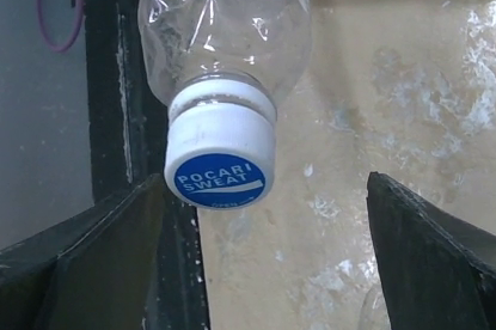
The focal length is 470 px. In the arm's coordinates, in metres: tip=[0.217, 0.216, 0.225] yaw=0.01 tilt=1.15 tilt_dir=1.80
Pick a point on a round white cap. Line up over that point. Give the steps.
Round white cap: pixel (222, 144)
Going straight down, the gripper lands at: (263, 184)
Gap right in the picture ~ 0.006 m (as if seen from straight overhead; perspective puts the point's pixel left of the landing spot)
Gap up in the picture ~ 0.006 m
Picture right, in the arm's axes = (cos(yaw), sin(yaw)) = (cos(0.01), sin(0.01)) = (1.000, 0.010)
Picture up, in the arm's axes = (-sin(yaw), cos(yaw)) = (-0.010, 1.000)
Move = gap right * picture right + gap up * picture up = 0.006 * (1.000, 0.010) + 0.006 * (-0.010, 1.000) = (0.006, 0.006) m
Target = tip + move = (0.217, 0.216) + (0.006, 0.006) = (0.223, 0.222) m
Length of the move = sqrt(0.006**2 + 0.006**2) = 0.008 m
Lined up to begin with (within 0.02 m)? 0.008 < 0.02, so yes
